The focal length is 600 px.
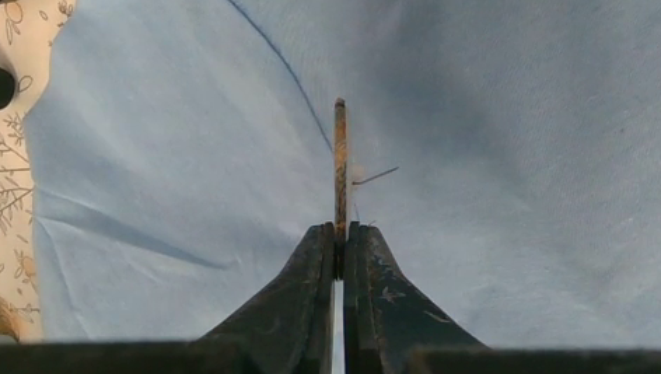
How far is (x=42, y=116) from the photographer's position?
9.76 inches

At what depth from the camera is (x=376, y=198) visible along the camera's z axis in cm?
18.5

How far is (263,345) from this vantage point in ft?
0.249

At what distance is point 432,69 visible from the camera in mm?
164

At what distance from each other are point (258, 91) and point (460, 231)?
0.255ft

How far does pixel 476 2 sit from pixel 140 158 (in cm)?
13.9

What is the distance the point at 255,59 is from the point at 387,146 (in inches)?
2.04

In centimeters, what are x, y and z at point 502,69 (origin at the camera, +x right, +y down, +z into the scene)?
(4.5, -3.1, 15.5)

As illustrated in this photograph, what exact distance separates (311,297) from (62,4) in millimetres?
186

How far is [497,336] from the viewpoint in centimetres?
17.9

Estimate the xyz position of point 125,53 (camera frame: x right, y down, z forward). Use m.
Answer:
(-0.073, -0.048, 0.217)

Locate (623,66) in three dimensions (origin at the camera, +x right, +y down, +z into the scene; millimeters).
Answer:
(71, -29, 141)

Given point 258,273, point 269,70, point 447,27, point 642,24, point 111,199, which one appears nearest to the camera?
point 642,24

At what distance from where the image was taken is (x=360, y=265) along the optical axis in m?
0.110

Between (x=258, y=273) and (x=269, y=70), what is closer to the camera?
(x=269, y=70)

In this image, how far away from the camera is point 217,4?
19.2 cm

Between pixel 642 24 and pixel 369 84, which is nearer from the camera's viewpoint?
pixel 642 24

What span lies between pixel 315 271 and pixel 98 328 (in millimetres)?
165

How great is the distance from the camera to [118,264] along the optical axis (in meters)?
0.235

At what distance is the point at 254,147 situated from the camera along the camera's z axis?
0.203m

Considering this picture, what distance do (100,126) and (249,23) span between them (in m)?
0.084

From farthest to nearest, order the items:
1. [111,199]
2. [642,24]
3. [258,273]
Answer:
[111,199] → [258,273] → [642,24]

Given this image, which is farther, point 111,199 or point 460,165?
point 111,199
